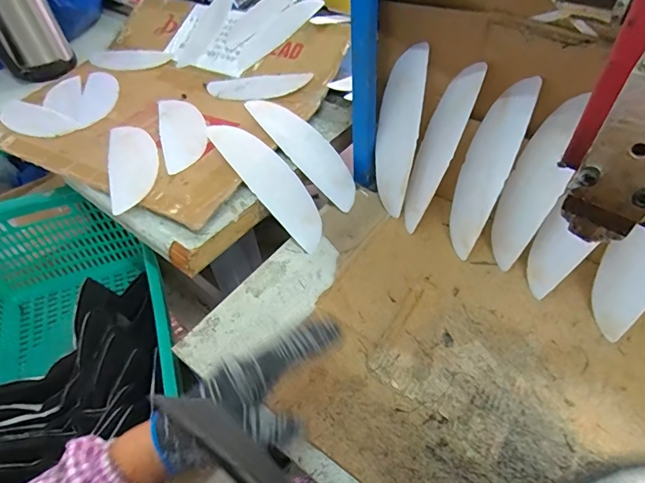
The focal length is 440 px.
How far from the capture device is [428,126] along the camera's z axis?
1.965ft

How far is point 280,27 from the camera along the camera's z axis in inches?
32.49

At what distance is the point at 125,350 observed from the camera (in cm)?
72.6

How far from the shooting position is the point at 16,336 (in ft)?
3.08

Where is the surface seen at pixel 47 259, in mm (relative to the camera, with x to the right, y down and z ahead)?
(-626, 42, 996)

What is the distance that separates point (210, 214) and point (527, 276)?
41.7 centimetres

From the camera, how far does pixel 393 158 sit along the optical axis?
0.62 metres

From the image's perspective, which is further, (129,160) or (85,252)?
(85,252)

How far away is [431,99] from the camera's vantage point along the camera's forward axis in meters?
0.58

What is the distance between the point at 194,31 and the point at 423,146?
57.5 cm

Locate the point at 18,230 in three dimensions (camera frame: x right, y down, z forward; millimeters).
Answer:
(-634, -22, 914)

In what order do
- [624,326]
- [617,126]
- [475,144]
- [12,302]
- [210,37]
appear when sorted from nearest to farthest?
[617,126], [624,326], [475,144], [210,37], [12,302]

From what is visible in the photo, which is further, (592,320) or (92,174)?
(92,174)

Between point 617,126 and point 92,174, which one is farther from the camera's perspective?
point 92,174

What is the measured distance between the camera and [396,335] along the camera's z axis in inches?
19.99

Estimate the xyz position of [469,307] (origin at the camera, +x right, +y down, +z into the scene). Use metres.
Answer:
(0.178, 0.080, 0.530)

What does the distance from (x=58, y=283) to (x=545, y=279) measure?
3.379 ft

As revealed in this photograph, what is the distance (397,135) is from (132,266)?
764 mm

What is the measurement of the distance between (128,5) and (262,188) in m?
0.73

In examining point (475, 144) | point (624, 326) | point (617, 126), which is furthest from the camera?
point (475, 144)

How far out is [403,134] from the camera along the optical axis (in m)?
0.60

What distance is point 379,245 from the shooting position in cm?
61.2

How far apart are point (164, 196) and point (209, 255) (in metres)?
0.11
